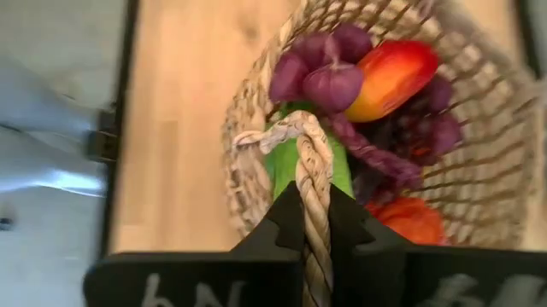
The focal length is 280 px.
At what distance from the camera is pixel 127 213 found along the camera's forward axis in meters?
0.46

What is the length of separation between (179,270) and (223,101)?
1.571 feet

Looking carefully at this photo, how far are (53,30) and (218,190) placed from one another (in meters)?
1.63

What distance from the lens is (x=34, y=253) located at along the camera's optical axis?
1247 millimetres

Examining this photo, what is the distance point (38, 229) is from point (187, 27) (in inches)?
52.13

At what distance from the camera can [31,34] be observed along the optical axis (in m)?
1.47

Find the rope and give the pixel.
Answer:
(312, 162)

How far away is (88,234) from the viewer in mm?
1255

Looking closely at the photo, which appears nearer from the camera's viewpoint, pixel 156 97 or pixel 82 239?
pixel 156 97

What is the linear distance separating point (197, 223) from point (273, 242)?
417 millimetres

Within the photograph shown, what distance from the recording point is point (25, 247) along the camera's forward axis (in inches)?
49.33

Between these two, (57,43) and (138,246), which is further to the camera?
(57,43)

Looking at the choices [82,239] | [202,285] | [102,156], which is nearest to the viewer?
[202,285]

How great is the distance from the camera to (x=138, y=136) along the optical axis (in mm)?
486

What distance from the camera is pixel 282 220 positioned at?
7.4cm

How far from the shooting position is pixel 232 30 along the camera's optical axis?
1.729 feet

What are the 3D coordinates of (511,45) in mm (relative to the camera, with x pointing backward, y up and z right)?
(-501, 196, 443)

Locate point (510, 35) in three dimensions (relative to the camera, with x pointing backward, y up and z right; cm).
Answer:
(-50.5, 21.7, 44.5)
